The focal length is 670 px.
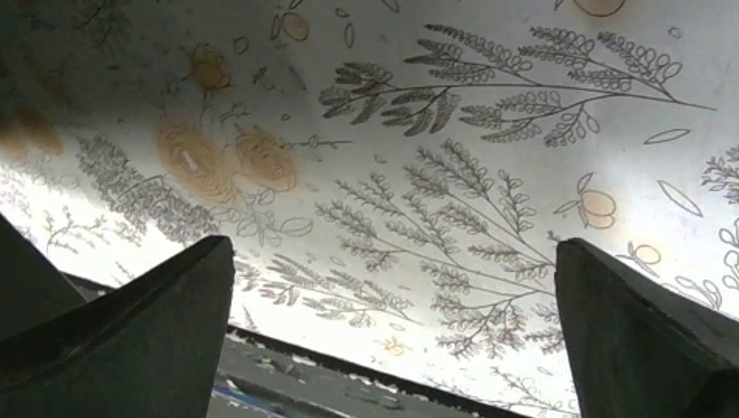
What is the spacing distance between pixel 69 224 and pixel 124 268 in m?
0.041

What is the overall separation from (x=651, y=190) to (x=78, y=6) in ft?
0.675

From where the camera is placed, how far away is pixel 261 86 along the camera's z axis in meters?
0.221

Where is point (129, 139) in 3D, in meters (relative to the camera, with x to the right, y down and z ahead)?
(-0.102, -0.030, 0.287)

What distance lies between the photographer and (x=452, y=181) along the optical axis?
8.00 inches

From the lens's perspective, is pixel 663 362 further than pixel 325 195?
No

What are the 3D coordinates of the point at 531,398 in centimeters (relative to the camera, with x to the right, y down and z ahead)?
(6.2, 7.2, 25.7)

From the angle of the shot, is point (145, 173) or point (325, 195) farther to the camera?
point (145, 173)

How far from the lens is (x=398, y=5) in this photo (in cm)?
17.2

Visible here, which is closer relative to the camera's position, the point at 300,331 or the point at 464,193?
the point at 464,193

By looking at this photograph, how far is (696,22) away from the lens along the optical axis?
0.444 ft

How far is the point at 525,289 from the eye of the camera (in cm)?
21.8

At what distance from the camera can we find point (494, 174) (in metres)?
0.193

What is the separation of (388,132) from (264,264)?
11.6 centimetres

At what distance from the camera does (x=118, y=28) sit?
24.1 centimetres

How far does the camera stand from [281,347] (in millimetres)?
344

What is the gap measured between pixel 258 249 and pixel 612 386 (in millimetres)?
201

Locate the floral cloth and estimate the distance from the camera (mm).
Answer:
(601, 22), 146 mm
